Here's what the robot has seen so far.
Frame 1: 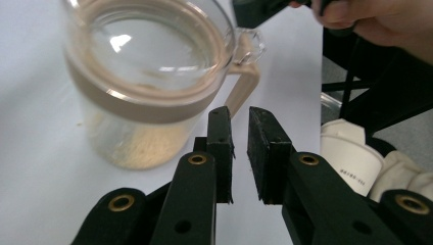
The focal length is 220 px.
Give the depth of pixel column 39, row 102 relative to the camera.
16.6 cm
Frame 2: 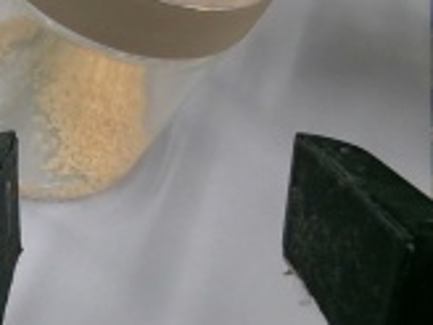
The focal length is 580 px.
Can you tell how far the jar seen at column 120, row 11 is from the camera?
13.1 cm
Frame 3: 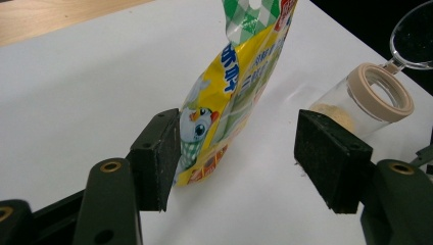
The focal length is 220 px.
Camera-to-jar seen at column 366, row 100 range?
25.2 cm
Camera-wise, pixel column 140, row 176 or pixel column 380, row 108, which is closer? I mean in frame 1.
Pixel column 140, row 176
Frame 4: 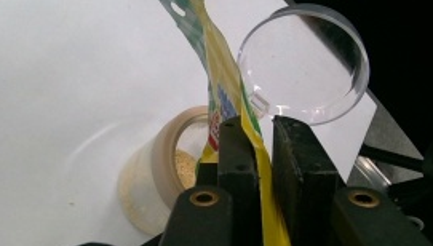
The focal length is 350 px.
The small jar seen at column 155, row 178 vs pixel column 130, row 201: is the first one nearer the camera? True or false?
True
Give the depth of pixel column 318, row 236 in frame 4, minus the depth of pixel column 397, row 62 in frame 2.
-25.4 cm
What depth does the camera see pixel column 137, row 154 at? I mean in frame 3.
7.1 cm
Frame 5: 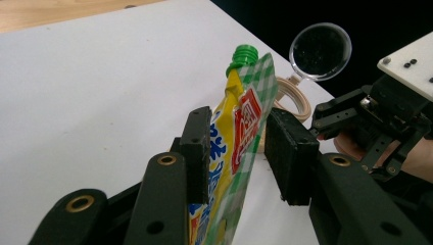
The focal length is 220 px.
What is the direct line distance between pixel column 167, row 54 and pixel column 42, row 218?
29.8 cm
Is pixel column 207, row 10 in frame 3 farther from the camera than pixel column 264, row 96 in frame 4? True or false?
True
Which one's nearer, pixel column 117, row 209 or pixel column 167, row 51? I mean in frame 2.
Pixel column 167, row 51
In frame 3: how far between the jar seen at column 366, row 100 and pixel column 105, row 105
29.2 cm
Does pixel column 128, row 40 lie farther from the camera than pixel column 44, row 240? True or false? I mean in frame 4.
True
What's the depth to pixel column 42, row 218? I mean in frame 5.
19.3 cm
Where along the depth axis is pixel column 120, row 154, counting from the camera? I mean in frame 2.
18.2 cm
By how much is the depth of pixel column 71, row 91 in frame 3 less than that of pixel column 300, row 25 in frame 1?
12.4 cm
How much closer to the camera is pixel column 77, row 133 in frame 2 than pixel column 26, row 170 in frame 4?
8.9 cm
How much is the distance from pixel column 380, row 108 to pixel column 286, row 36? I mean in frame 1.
21.9 cm
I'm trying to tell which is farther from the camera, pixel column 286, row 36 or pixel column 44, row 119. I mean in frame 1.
Pixel column 286, row 36
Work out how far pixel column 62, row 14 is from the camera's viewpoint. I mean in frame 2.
13.2 cm
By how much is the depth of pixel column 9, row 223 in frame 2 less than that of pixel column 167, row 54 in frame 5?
30.6 cm
